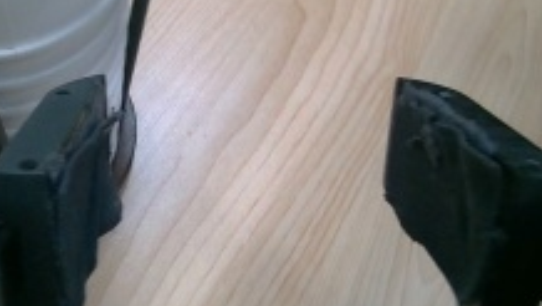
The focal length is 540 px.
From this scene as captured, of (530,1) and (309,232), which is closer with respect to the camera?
(309,232)

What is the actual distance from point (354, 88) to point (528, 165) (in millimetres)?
242

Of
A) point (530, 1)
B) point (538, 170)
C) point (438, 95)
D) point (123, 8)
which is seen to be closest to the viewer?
point (538, 170)

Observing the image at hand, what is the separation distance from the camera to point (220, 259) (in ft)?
0.805

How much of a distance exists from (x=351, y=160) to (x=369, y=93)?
0.156 ft

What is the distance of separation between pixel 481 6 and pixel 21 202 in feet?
1.236

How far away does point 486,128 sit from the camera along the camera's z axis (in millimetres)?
87

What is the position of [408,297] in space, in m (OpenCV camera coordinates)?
(0.062, 0.066, 0.265)

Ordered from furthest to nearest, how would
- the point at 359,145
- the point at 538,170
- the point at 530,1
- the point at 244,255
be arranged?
the point at 530,1, the point at 359,145, the point at 244,255, the point at 538,170

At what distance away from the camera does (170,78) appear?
11.13 inches

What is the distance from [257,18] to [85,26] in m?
0.193

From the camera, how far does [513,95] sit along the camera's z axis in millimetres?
349

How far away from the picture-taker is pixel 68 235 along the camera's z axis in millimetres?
75

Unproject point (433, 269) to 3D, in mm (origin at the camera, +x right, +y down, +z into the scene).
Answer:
(76, 55, 276)

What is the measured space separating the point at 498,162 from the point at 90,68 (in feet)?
0.384

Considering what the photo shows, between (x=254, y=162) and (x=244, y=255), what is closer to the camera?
(x=244, y=255)

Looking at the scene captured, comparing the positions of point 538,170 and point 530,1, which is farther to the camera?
point 530,1

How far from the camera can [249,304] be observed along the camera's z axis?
240mm

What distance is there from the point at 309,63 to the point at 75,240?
0.825ft

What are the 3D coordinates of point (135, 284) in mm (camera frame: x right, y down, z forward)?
(-58, 56, 229)

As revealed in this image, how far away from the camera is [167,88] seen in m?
0.280

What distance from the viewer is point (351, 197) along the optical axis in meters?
0.281

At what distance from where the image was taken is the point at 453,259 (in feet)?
0.293
